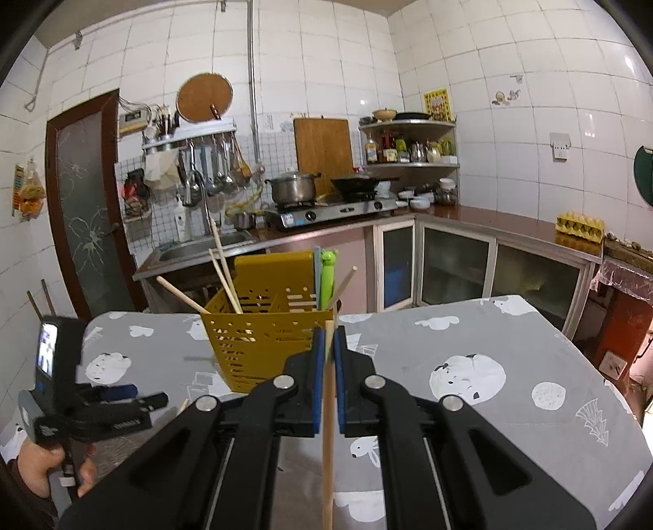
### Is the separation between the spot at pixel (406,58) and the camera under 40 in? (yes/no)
No

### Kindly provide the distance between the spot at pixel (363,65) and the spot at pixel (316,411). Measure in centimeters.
It's about 234.0 cm.

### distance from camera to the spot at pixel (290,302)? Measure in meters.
Roughly 0.328 m from the viewpoint.

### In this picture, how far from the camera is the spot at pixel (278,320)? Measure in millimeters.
It's 252 mm away.

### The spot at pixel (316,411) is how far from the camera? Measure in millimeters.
Looks like 69 mm.

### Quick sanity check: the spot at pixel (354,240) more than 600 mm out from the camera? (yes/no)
Yes

